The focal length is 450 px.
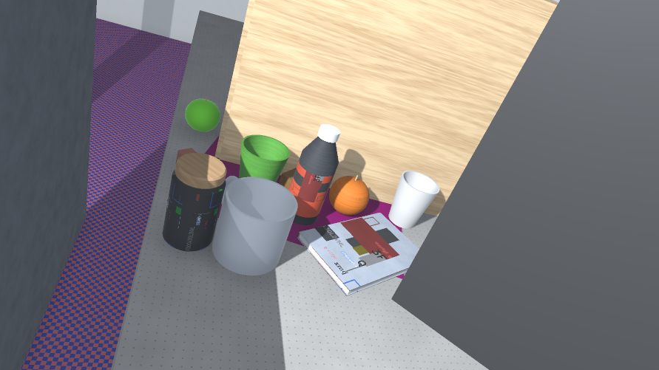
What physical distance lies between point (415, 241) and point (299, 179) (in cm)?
23.3

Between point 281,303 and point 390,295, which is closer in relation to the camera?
point 281,303

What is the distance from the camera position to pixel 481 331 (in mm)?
404

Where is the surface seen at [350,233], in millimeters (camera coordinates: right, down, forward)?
(32, 74, 690)

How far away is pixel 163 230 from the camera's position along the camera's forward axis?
561 mm

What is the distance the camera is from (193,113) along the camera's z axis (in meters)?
0.785

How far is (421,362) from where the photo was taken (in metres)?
0.539

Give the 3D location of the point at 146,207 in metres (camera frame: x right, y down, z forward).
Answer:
(-0.816, 0.099, 2.006)

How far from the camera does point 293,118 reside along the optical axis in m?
0.727

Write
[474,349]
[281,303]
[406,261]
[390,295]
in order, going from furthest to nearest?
[406,261]
[390,295]
[281,303]
[474,349]

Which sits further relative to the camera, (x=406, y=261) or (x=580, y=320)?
(x=406, y=261)

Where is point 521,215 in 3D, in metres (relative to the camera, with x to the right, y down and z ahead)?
(0.151, 0.024, 0.354)

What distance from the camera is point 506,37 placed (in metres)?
0.666

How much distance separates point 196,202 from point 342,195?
260 millimetres

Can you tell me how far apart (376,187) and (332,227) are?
15.3cm

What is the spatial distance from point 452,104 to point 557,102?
1.351 ft

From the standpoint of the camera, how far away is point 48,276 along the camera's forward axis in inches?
55.44

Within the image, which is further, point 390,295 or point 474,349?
point 390,295

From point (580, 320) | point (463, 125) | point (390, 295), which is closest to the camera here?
point (580, 320)

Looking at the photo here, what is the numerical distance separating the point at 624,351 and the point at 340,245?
37.9 centimetres

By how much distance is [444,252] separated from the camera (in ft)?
1.313

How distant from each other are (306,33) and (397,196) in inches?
11.74

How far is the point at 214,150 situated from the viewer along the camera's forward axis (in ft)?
2.567
